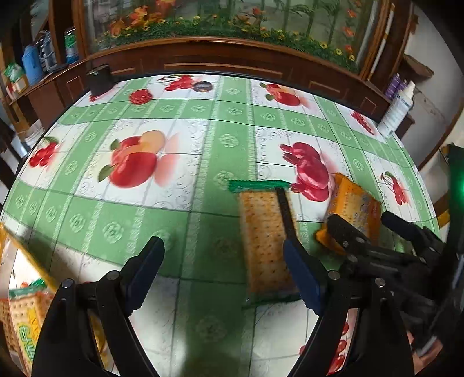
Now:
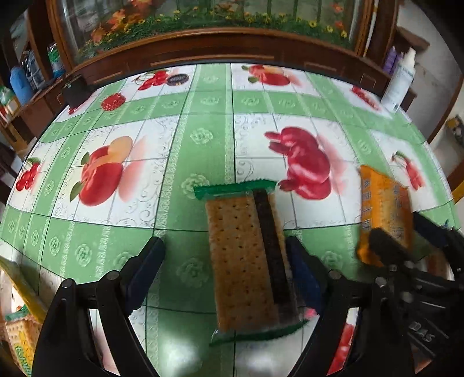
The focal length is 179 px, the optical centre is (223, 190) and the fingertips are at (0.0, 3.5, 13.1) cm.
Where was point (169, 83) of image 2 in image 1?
[195, 88]
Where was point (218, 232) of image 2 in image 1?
[250, 215]
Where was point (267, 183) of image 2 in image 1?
[284, 183]
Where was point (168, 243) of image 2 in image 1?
[203, 224]
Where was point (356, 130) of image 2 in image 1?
[353, 150]
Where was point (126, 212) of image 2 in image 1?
[163, 196]
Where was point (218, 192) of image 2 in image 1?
[248, 186]
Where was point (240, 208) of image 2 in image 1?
[266, 199]
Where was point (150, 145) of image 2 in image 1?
[183, 142]
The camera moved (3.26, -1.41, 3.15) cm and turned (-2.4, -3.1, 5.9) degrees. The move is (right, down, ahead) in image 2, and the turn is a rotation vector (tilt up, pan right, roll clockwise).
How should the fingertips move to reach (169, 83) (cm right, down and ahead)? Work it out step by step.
In image 1: (195, 88)
Lens distortion: too large to triangulate
Estimated depth ≈ 23.5 cm
Right of the camera ≈ -8.4 cm
Down from the camera ≈ -16.8 cm
Offset = (right, down, depth) - fingertips = (-8.4, -16.8, 23.5) - (0.0, 3.5, 13.1) = (-8.4, -20.3, 10.4) cm
If I closed now, would that point be between the fingertips? no
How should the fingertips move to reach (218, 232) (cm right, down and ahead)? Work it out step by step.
In image 1: (250, 215)
Lens distortion: small
Without the rotation = (250, 215) rotated by (2.4, 3.1, -5.9) degrees = (262, 204)
Parallax in x = 262 - 218 = 44 px
Pixels from centre = 262 - 223 = 39 px
Depth = (focal length * move right - pixels from centre * move ahead) / parallax = (179 * 3.26 - 39 * 3.15) / 44 = (583.54 - 122.85) / 44 = 460.69 / 44 = 10.5 cm
Right of the camera = (x - centre x) * depth / focal length = (218 - 223) * 10.5 / 179 = -0.3 cm
Down from the camera = (y - centre y) * depth / focal length = (232 - 190) * 10.5 / 179 = 2.5 cm
Offset = (right, down, depth) - fingertips = (-0.3, 2.5, 10.5) - (0.0, 3.5, 13.1) = (-0.3, -1.0, -2.6) cm
If I closed now, would that point be between the fingertips? maybe
